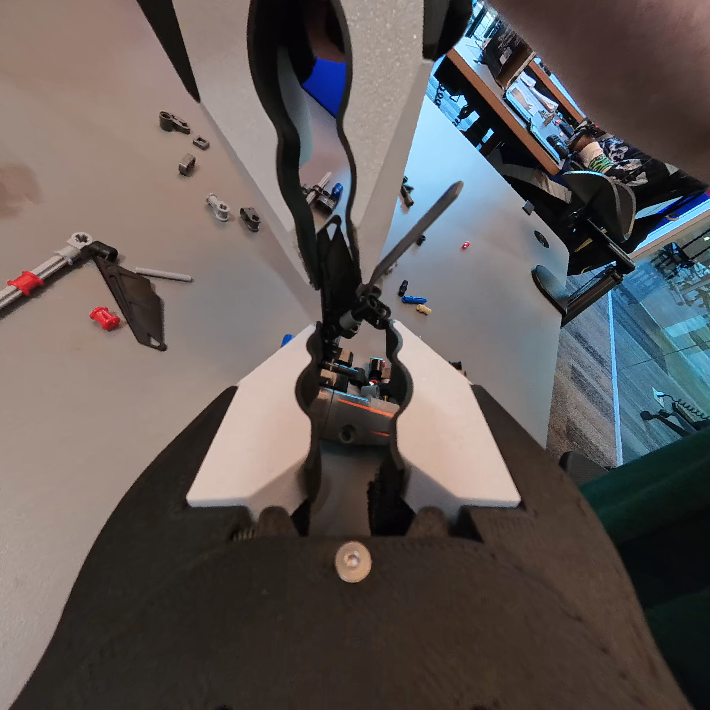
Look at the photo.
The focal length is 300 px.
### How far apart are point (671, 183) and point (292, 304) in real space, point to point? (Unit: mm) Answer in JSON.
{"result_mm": 1938}

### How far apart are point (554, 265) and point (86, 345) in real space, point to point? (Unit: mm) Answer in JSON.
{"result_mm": 553}

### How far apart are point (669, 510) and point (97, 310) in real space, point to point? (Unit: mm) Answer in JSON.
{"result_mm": 324}

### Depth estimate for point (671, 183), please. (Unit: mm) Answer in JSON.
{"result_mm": 1297}

